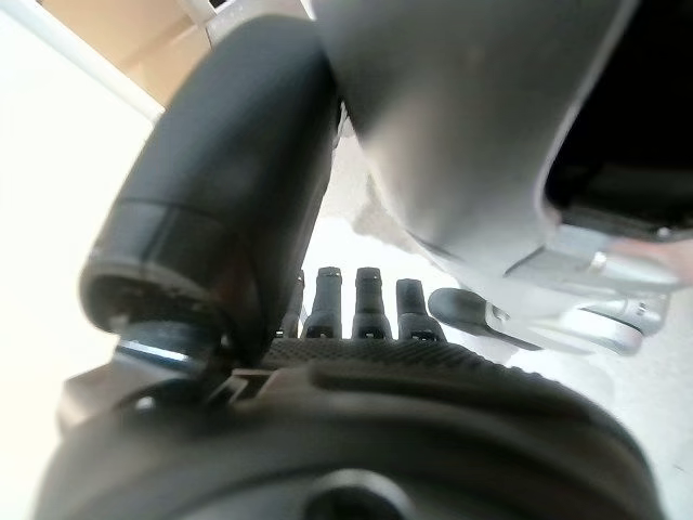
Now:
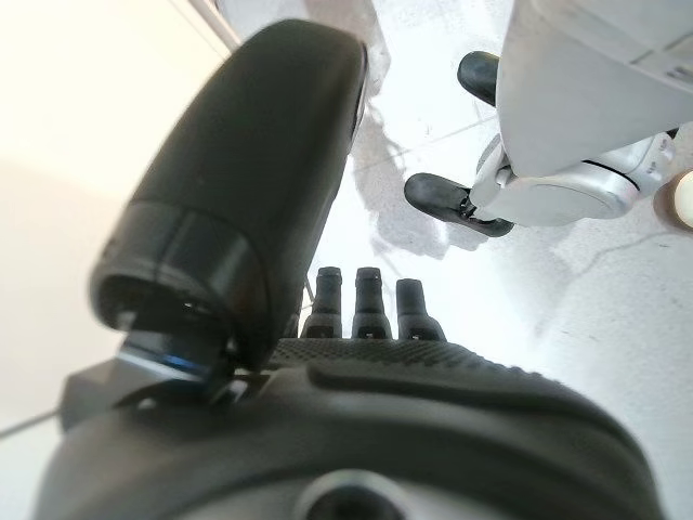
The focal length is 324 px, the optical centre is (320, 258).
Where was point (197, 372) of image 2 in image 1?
on the gripper
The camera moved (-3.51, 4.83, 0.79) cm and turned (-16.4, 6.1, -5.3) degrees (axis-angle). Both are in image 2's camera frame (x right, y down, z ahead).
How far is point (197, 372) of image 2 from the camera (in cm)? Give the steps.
In image 1: it moves with the camera, so can't triangulate
Estimated depth: about 5.7 cm
